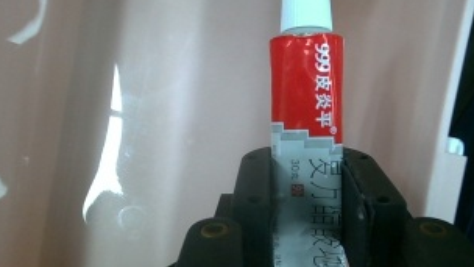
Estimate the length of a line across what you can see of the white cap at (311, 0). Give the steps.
Actual size ≈ 1.4 cm
Edges: (282, 0), (329, 0)
Apparent size = 329 − 282 = 47 px
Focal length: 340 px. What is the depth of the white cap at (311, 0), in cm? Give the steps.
Distance = focal length × actual size / apparent size = 340 × 1.4 / 47 = 10.1 cm
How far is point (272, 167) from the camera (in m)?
0.098
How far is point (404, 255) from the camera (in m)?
0.070
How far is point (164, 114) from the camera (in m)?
0.202
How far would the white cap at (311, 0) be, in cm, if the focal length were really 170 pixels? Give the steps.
Distance = focal length × actual size / apparent size = 170 × 1.4 / 47 = 5.1 cm
